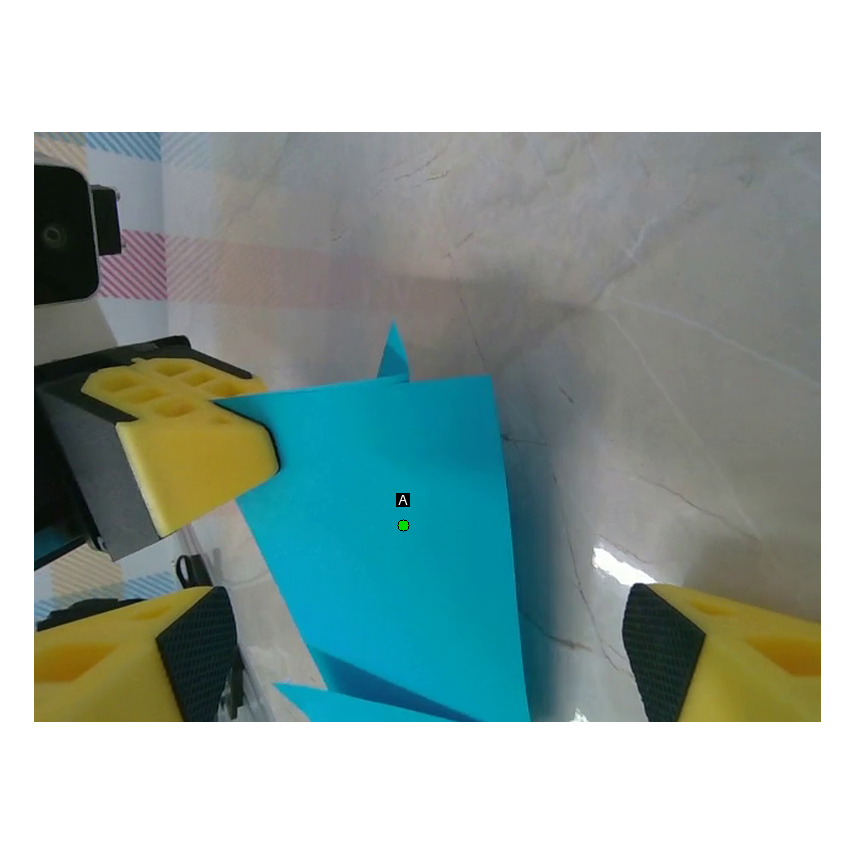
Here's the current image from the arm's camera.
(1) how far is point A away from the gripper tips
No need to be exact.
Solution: 0.04 m
